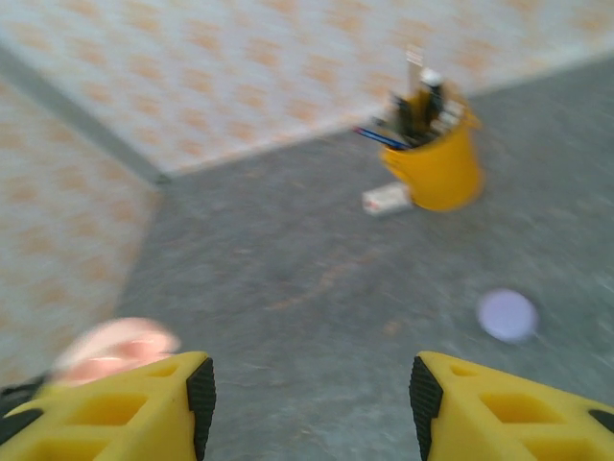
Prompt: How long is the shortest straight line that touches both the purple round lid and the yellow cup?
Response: ~123mm

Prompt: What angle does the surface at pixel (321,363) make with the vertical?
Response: ~90°

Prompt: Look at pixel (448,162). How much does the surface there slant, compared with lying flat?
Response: ~89°

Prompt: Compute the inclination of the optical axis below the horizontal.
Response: ~46°

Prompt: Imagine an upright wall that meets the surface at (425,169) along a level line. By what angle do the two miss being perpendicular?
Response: ~88°

